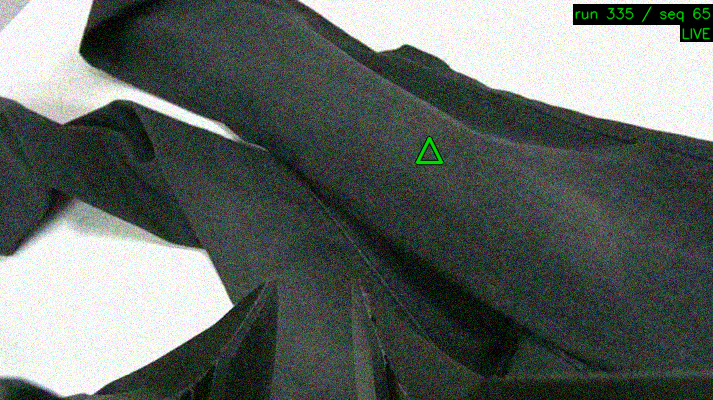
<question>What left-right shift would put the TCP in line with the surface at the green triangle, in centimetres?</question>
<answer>right by 6.2 cm</answer>
